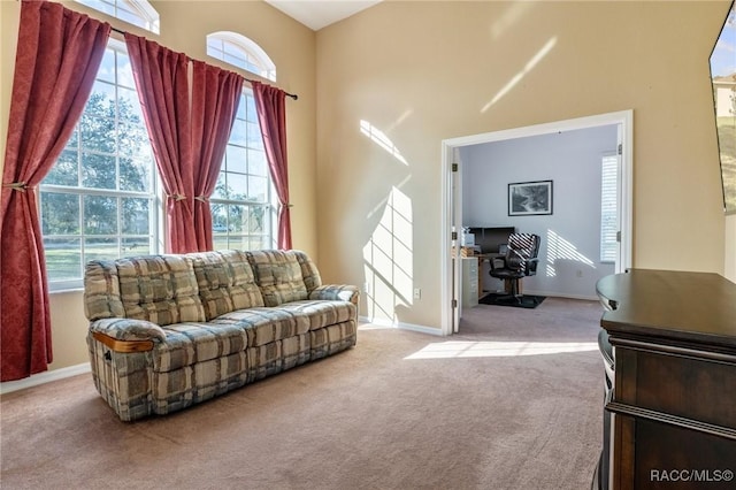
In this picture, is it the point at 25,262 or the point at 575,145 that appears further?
the point at 575,145

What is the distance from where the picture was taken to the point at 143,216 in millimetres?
3541

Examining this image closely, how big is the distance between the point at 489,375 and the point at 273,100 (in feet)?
12.1

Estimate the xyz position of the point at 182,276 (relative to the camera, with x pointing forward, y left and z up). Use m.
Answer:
(3.07, 1.46, -0.25)

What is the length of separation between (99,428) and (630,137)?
424 cm

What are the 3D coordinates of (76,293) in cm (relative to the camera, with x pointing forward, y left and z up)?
(310, 232, -39)

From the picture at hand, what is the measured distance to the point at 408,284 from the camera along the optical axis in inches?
175

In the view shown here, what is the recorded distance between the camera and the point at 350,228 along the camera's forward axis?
16.1 feet

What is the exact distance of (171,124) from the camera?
353cm

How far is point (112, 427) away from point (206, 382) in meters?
0.53

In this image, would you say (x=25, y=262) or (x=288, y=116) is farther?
(x=288, y=116)

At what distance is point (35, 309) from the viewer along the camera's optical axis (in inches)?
108

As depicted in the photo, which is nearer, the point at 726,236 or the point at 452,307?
the point at 726,236

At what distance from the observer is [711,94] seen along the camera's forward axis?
283 cm

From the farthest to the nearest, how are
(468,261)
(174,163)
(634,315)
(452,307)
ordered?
(468,261) > (452,307) > (174,163) > (634,315)

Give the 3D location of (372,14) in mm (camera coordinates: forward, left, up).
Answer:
(4609, -48, 2727)

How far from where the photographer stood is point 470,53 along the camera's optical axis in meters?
3.97

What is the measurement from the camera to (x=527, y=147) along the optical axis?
6.63 m

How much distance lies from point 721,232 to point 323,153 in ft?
13.3

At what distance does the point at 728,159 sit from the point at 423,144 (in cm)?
269

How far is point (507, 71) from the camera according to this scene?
148 inches

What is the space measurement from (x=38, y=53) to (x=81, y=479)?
111 inches

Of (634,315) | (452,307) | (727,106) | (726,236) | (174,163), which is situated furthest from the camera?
(452,307)
